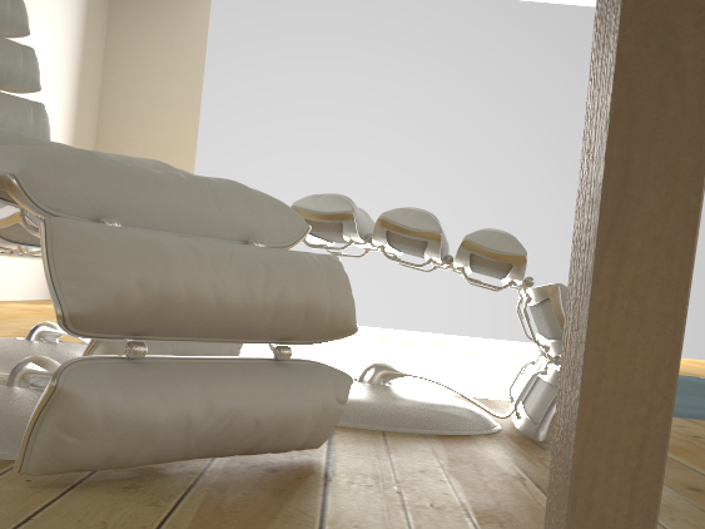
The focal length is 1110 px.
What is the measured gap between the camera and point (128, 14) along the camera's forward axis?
804 cm

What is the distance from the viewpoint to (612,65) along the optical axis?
0.36 metres

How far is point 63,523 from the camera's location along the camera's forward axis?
107 cm

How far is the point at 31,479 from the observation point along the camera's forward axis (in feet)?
4.14

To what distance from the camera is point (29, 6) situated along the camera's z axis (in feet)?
20.3

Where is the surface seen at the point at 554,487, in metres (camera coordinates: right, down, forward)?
(0.07, 0.08, 0.39)

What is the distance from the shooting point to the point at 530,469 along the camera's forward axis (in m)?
1.75

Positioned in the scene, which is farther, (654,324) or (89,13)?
(89,13)

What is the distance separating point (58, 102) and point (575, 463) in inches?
274

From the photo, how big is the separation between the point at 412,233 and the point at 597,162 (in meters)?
1.67

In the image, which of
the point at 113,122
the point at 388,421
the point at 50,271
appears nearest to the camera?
the point at 50,271

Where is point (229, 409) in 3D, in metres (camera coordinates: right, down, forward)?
(-0.15, 0.18, 1.39)

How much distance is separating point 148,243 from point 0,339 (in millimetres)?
1368

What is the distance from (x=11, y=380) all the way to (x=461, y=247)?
0.84 meters

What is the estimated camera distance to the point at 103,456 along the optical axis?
1.25m

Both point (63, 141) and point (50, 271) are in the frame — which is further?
point (63, 141)

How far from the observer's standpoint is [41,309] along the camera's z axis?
569 cm

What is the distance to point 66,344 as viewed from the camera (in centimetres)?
254

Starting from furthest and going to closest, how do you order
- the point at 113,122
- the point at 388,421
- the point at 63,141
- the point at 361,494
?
the point at 113,122 > the point at 63,141 > the point at 388,421 > the point at 361,494

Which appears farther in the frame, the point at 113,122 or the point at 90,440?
the point at 113,122

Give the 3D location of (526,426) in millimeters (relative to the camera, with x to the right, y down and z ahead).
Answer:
(318, 297, 2038)

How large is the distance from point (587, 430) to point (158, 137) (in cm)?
786

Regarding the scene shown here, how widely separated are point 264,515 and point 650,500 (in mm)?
871
